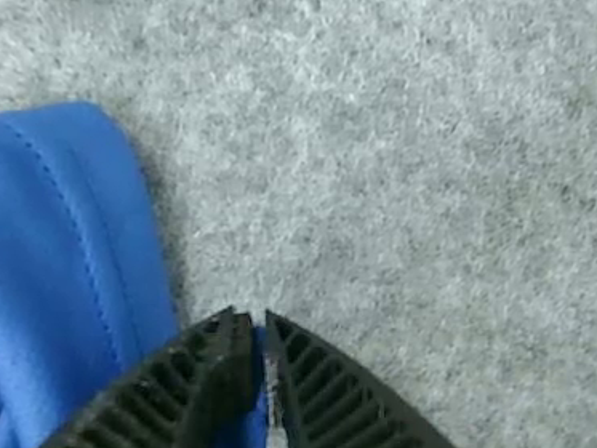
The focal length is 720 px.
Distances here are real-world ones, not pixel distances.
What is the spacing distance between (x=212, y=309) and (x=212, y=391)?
31 mm

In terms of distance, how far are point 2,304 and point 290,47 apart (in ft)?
0.24

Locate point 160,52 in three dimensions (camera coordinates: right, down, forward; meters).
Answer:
(-0.027, -0.033, 0.141)

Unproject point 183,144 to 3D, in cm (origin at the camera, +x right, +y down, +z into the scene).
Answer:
(-2.3, -1.6, 14.3)

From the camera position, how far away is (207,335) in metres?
0.12

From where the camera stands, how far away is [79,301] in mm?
125

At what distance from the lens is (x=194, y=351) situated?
0.12m

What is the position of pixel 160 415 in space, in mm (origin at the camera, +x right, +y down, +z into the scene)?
(-20, 28, 106)

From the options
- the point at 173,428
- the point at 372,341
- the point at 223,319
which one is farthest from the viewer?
the point at 372,341

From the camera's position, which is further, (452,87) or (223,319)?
(452,87)

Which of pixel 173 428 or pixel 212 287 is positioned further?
pixel 212 287

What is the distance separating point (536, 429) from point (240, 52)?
10.1cm

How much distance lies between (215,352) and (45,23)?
71mm

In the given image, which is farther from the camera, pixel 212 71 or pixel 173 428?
pixel 212 71

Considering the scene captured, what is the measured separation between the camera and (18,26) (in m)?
0.14

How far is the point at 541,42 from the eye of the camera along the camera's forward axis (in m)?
0.15

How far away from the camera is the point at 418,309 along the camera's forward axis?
0.15 m

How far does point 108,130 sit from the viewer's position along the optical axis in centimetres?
13.5

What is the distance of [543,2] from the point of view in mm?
153

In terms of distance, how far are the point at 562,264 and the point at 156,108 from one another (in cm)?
9.1

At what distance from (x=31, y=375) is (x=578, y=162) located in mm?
116

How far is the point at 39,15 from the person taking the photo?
13.8 cm

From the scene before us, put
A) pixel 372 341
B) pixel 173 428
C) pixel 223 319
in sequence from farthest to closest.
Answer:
pixel 372 341 > pixel 223 319 > pixel 173 428
